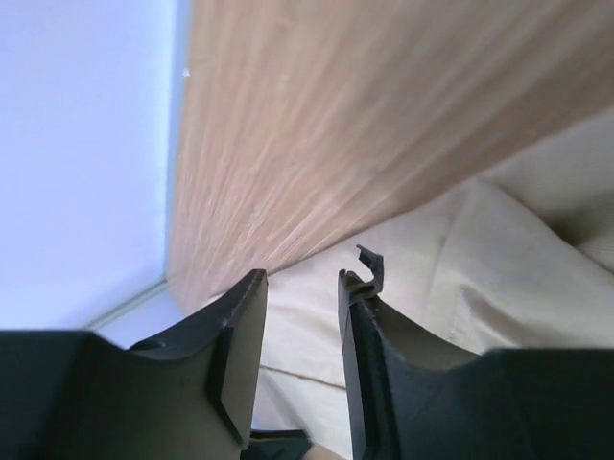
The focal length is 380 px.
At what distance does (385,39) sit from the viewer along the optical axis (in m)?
0.132

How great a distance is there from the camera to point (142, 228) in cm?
59.9

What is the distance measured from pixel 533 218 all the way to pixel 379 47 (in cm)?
8.0

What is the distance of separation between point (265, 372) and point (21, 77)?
43.0 cm

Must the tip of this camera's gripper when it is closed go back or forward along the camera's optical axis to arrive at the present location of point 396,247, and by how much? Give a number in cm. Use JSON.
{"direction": "forward", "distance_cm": 3.2}

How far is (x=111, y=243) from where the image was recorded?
574 mm

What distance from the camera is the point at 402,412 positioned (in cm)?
5.9

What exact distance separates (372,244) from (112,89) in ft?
0.774

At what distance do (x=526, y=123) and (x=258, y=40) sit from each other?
132 mm

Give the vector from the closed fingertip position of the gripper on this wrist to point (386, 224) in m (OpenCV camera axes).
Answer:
(0.040, -0.020, 0.030)

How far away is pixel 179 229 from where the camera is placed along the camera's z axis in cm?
49.4

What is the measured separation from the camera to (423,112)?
13.5 cm

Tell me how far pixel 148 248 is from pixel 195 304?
5.46 inches

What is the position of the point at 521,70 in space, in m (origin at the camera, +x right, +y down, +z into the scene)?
(0.060, -0.045, 0.104)

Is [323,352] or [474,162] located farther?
[323,352]

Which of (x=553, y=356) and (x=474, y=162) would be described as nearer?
(x=553, y=356)

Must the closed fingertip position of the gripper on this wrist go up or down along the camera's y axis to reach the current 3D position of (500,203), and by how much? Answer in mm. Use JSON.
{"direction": "up", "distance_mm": 27}

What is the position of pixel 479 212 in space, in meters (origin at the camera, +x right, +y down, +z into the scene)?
(0.063, -0.006, 0.137)

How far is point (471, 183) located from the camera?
0.439 ft

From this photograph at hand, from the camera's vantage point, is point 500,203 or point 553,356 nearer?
point 553,356

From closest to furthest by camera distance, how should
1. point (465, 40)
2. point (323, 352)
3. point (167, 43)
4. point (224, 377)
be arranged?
point (224, 377) < point (465, 40) < point (167, 43) < point (323, 352)

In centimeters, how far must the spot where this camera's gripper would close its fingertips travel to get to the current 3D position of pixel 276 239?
13.5

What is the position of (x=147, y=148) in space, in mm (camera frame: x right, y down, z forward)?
(-169, -86, 393)

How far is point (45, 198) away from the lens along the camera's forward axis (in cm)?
35.1

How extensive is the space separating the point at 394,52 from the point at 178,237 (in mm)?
448

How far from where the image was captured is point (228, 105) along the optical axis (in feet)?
0.780

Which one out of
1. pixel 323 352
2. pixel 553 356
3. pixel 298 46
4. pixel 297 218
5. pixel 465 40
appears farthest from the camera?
pixel 323 352
